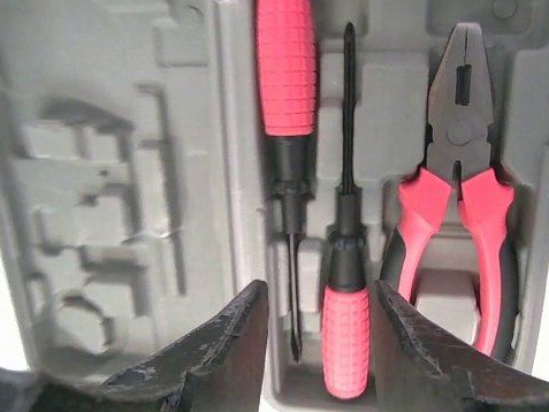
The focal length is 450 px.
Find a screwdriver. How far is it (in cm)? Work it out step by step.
Position in the image: (347, 335)
Endpoints: (345, 27), (345, 398)
Apparent size = 398 − 27 = 371 px
Real size ≈ 15.9 cm
Depth = focal length × real size / apparent size = 450 × 15.9 / 371 = 19.3 cm
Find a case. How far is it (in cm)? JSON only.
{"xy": [108, 70], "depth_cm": 20.1}
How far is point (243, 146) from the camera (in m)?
0.182
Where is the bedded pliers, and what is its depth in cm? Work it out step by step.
Position in the image: (456, 162)
Endpoints: (398, 191), (513, 191)
Apparent size = 513 − 398 = 115 px
Real size ≈ 4.3 cm
Depth = focal length × real size / apparent size = 450 × 4.3 / 115 = 16.8 cm
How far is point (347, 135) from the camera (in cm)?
17.9
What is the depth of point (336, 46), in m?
0.175
